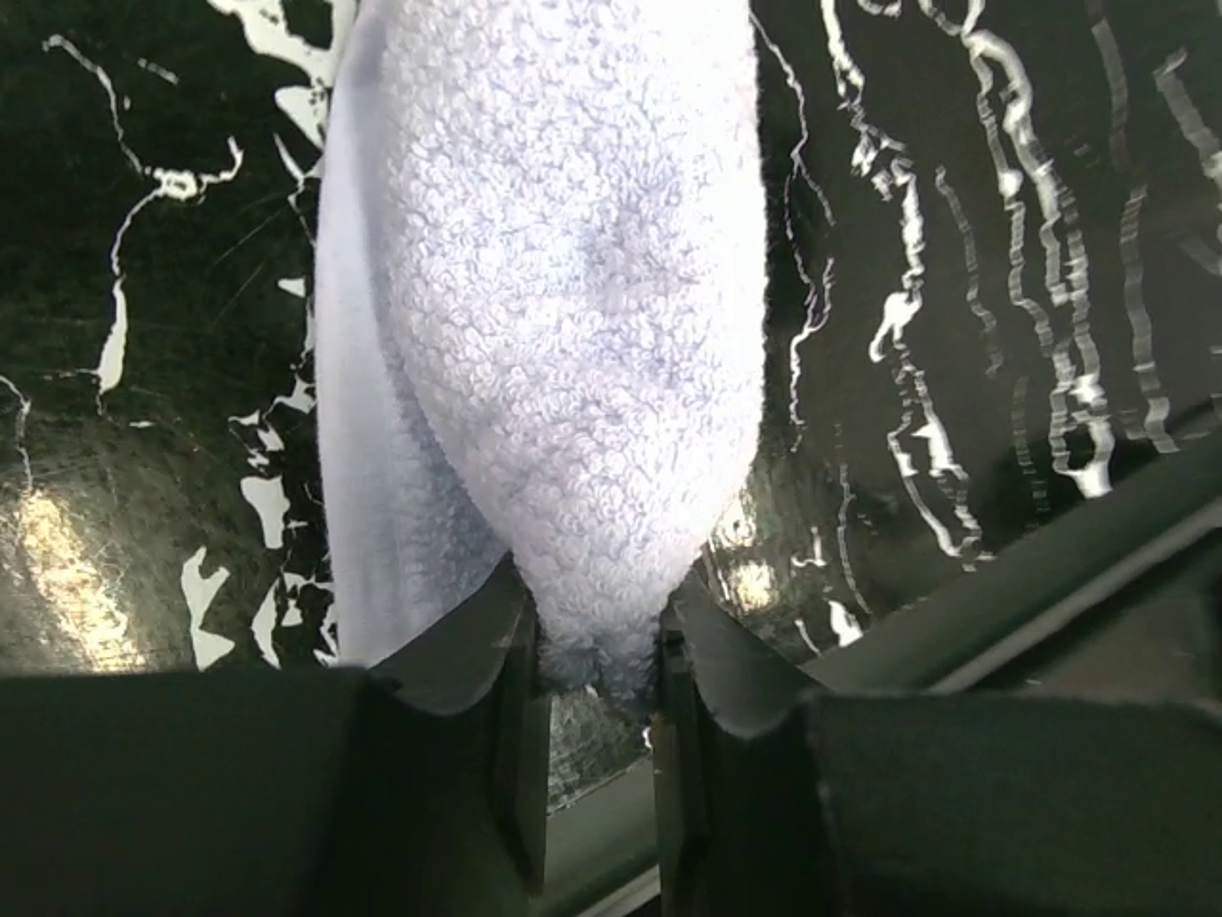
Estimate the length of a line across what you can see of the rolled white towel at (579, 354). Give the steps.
Actual span ≈ 8.0 cm
Opposite edges: (316, 354), (762, 354)
Span in pixels = 762 − 316 = 446 px
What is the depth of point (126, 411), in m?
0.13
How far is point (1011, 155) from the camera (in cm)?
21.3
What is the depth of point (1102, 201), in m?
0.23
